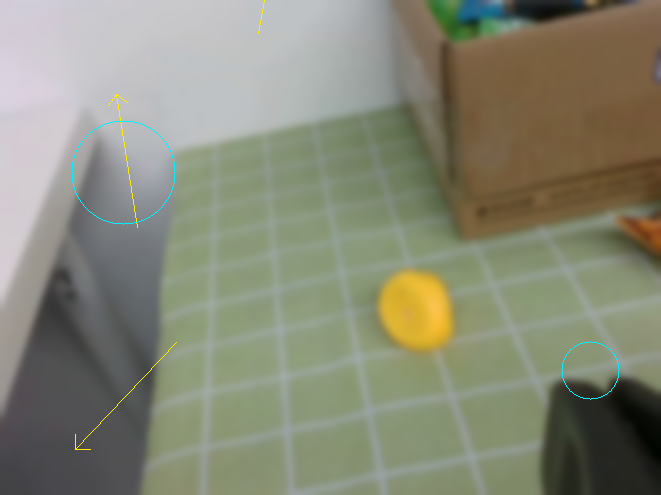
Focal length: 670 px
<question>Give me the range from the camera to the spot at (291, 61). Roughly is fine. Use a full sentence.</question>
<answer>The depth at the spot at (291, 61) is 65 cm.</answer>
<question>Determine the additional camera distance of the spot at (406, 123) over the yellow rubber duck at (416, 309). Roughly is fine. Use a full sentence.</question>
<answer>Depth-wise, the spot at (406, 123) exceeds the yellow rubber duck at (416, 309) by 24 cm.</answer>
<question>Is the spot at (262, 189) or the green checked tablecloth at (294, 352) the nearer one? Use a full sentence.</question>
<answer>Between the spot at (262, 189) and the green checked tablecloth at (294, 352), the lens is nearest to the green checked tablecloth at (294, 352).</answer>
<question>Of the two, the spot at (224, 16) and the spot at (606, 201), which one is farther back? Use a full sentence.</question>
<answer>Out of the spot at (224, 16) and the spot at (606, 201), the one further from the camera is the spot at (224, 16).</answer>
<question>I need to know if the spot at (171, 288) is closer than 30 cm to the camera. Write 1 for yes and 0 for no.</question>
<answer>0</answer>
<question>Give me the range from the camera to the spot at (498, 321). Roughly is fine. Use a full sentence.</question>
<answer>The image puts the spot at (498, 321) at a depth of 43 cm.</answer>
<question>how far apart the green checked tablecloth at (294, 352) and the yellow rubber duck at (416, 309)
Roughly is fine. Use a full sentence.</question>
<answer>The green checked tablecloth at (294, 352) and the yellow rubber duck at (416, 309) sit about 9 cm from each other.</answer>
